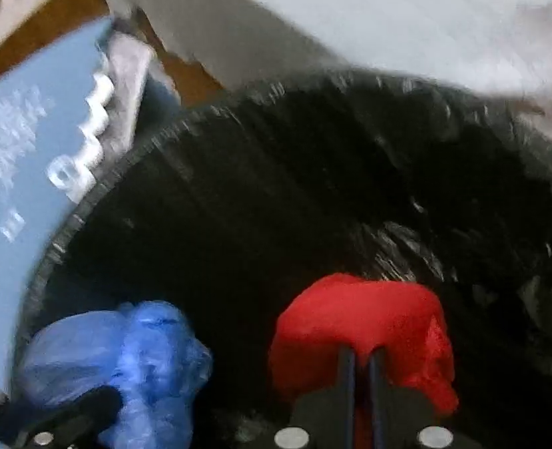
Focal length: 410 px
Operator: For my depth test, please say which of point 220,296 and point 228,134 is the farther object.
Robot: point 220,296
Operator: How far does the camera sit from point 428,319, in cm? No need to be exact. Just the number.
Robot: 13
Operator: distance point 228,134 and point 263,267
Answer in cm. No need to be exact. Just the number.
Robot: 10
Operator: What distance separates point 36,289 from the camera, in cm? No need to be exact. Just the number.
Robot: 22
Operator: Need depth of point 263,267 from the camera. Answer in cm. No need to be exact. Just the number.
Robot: 29
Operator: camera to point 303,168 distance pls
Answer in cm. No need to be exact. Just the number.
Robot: 26
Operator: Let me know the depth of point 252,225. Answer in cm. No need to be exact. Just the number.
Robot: 28
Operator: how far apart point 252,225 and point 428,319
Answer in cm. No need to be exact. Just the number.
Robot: 17
